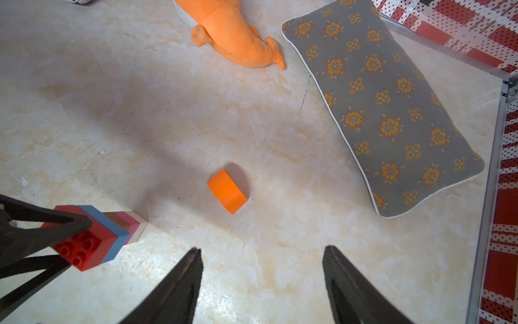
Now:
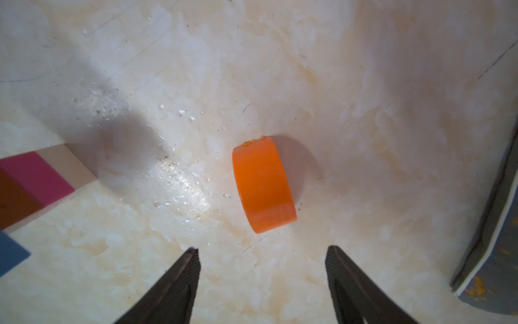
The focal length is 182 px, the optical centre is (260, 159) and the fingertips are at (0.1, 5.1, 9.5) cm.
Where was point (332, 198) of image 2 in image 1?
[267, 185]
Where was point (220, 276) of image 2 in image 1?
[223, 264]
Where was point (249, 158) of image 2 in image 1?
[217, 182]
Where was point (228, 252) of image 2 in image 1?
[224, 243]
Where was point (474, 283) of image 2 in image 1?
[375, 197]
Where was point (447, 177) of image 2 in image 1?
[320, 151]
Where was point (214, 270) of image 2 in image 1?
[219, 260]
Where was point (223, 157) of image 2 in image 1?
[205, 187]
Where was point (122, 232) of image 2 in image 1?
[162, 252]
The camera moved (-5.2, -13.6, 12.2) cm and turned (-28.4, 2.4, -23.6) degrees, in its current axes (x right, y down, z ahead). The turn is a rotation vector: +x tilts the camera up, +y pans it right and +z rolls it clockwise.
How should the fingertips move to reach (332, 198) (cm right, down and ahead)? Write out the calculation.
Match in image 1: (267, 185)
Lens distortion: small
Corrected for the turn = (267, 185) rotated by (28.4, -2.4, 23.6) degrees = (267, 94)
Parallax in y = 94 − 198 = -104 px
Pixels from centre = 94 − 159 = -65 px
Depth = (focal length × move down − pixels from centre × move ahead) ÷ parallax = (182 × (-13.6) − (-65) × 12.2) ÷ (-104) = (-2475.2 − (-793)) ÷ (-104) = -1682.2 ÷ (-104) = 16.2 cm
Right of the camera ≈ 6.4 cm
Down from the camera ≈ 3.3 cm
From the fingertips = (right, down, depth) − fingertips = (6.4, 3.3, 16.2) − (0.1, 5.1, 9.5) = (6.3, -1.8, 6.7) cm
Between the fingers? no
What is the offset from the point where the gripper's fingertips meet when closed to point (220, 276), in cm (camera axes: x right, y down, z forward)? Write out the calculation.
Match in image 1: (223, 264)
Lens distortion: small
Corrected for the turn = (223, 264) rotated by (28.4, -2.4, 23.6) degrees = (202, 145)
Parallax in y = 145 − 276 = -131 px
Pixels from centre = 145 − 159 = -14 px
Depth = (focal length × move down − pixels from centre × move ahead) ÷ parallax = (182 × (-13.6) − (-14) × 12.2) ÷ (-131) = (-2475.2 − (-170.8)) ÷ (-131) = -2304.4 ÷ (-131) = 17.6 cm
Right of the camera ≈ -4.0 cm
Down from the camera ≈ 10.6 cm
From the fingertips = (right, down, depth) − fingertips = (-4.0, 10.6, 17.6) − (0.1, 5.1, 9.5) = (-4.1, 5.5, 8.1) cm
Between the fingers? no
